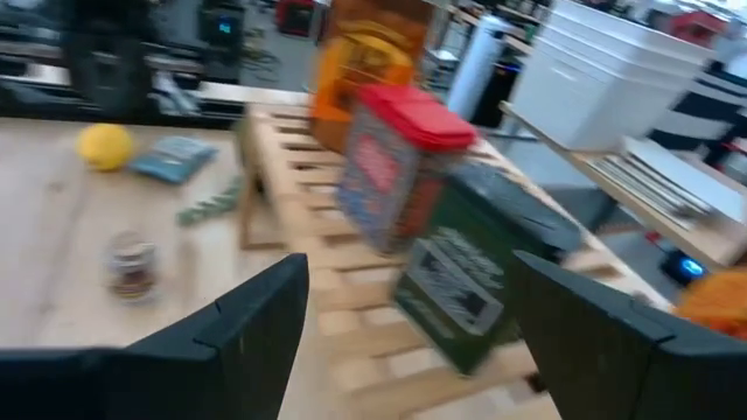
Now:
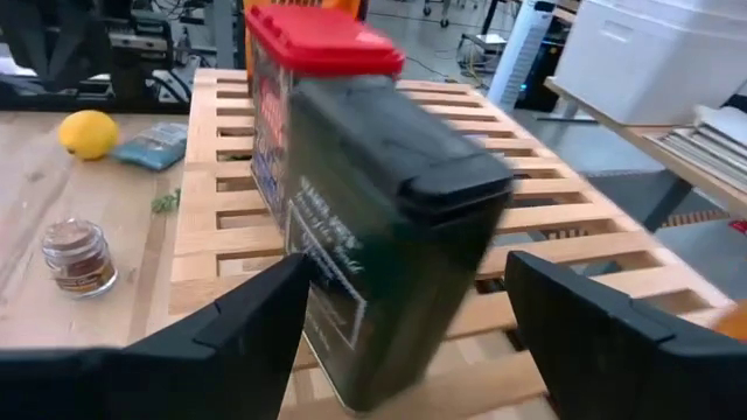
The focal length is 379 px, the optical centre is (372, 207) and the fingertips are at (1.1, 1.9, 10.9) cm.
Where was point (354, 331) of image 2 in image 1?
[484, 324]
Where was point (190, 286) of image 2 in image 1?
[334, 293]
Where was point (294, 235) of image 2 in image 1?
[423, 261]
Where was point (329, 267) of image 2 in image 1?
[463, 283]
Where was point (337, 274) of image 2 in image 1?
[473, 288]
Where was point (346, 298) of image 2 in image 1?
[479, 303]
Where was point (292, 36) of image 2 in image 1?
[420, 123]
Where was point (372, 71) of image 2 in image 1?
[463, 146]
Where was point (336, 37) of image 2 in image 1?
[444, 123]
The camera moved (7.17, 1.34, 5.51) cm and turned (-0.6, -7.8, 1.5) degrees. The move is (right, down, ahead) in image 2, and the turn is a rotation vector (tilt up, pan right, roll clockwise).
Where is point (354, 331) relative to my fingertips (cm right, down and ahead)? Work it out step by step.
Same point in image 1: (484, 324)
Lens distortion: small
Without the rotation = (484, 324) rotated by (0.6, 7.8, -1.5) degrees = (546, 322)
Shift in x = 546 - 354 = 192 px
Pixels from centre = 546 - 372 = 174 px
Depth = (focal length * move right - pixels from centre * move ahead) / shift = (379 * 7.17 - 174 * 5.51) / 192 = (2717.43 - 958.74) / 192 = 1758.69 / 192 = 9.2 cm
Right of the camera = (x - centre x) * depth / focal length = (354 - 372) * 9.2 / 379 = -0.4 cm
Down from the camera = (y - centre y) * depth / focal length = (331 - 207) * 9.2 / 379 = 3.0 cm
Offset = (right, down, depth) - fingertips = (-0.4, 3.0, 9.2) - (1.1, 1.9, 10.9) = (-1.5, 1.1, -1.7) cm
Would closing now pinch that exact spot? yes
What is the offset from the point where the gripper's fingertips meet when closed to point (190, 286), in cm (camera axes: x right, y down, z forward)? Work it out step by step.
Same point in image 1: (334, 293)
Lens distortion: small
Without the rotation = (334, 293) rotated by (0.6, 7.8, -1.5) degrees = (388, 289)
Shift in x = 388 - 190 = 198 px
Pixels from centre = 388 - 372 = 16 px
Depth = (focal length * move right - pixels from centre * move ahead) / shift = (379 * 7.17 - 16 * 5.51) / 198 = (2717.43 - 88.16) / 198 = 2629.27 / 198 = 13.3 cm
Right of the camera = (x - centre x) * depth / focal length = (190 - 372) * 13.3 / 379 = -6.4 cm
Down from the camera = (y - centre y) * depth / focal length = (286 - 207) * 13.3 / 379 = 2.8 cm
Offset = (right, down, depth) - fingertips = (-6.4, 2.8, 13.3) - (1.1, 1.9, 10.9) = (-7.5, 0.9, 2.4) cm
Would closing now pinch that exact spot? no
